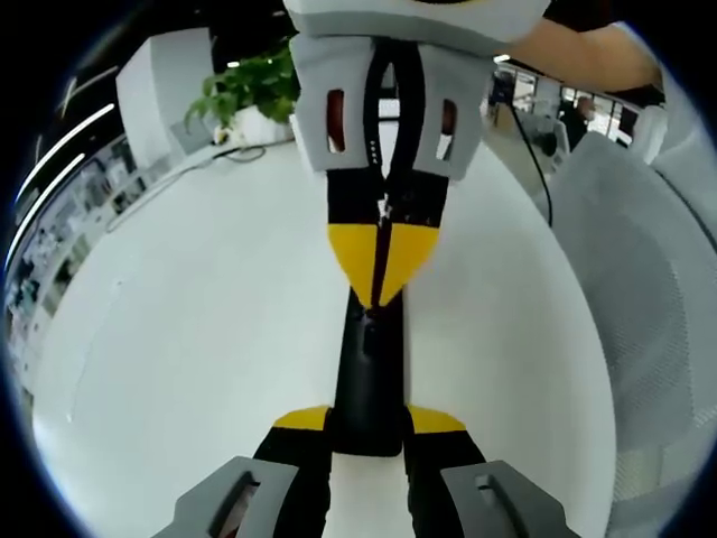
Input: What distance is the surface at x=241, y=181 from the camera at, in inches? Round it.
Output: 15 in
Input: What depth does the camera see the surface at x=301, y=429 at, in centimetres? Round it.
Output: 8 cm
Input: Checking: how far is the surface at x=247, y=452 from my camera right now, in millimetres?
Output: 108 mm
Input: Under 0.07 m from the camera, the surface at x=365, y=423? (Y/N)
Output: N
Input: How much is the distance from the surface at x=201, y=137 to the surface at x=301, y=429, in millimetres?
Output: 2060 mm
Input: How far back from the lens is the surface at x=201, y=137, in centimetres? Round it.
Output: 118 cm
